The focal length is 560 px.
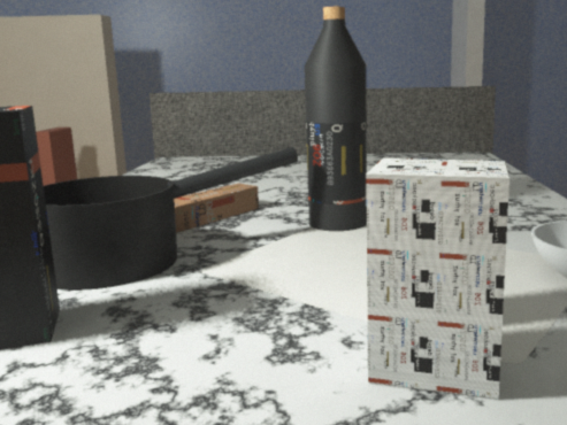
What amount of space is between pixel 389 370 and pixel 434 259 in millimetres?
93

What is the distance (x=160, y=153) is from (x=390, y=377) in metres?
1.251

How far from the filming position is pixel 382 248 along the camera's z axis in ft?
1.263

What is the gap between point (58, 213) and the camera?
1.986 feet

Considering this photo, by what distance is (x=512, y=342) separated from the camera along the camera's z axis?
0.459 meters

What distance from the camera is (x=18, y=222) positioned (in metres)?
0.481

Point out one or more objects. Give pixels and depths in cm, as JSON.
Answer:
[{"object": "box", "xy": [214, 205], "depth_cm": 87.3}, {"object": "pot", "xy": [130, 225], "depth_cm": 62.5}]

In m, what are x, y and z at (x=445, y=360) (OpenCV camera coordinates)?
(0.115, 0.104, 0.390)

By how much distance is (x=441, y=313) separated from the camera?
382mm

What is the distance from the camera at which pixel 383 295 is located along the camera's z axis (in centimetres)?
39.3

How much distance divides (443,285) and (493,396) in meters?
0.088

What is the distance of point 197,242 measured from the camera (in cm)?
77.6

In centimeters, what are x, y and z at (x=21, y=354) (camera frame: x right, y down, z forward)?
(-21.9, 11.9, 49.4)

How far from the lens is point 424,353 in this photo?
1.292ft
